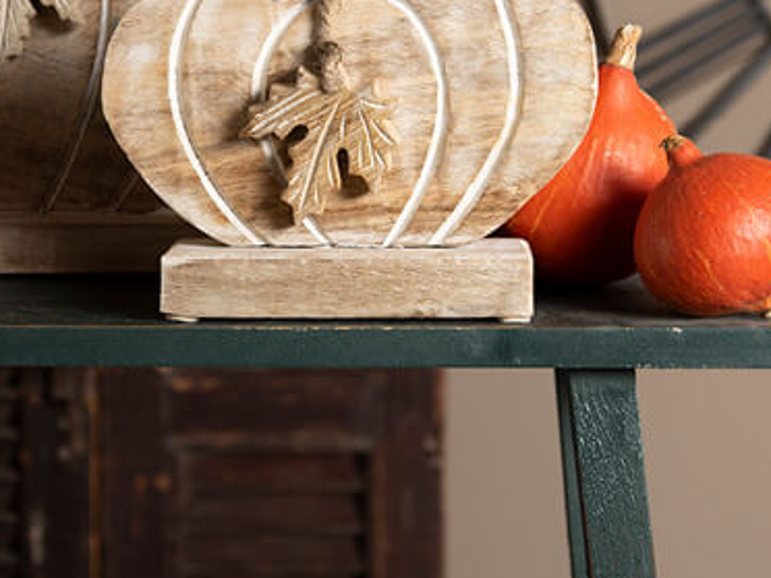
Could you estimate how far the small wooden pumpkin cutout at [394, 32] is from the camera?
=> Somewhere near 1059 mm.
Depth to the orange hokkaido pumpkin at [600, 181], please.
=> Roughly 1118 mm from the viewpoint.
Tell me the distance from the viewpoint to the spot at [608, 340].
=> It's about 1043 mm away.
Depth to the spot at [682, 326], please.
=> 1042 mm.
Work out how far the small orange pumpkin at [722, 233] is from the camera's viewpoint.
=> 1029 mm, roughly.
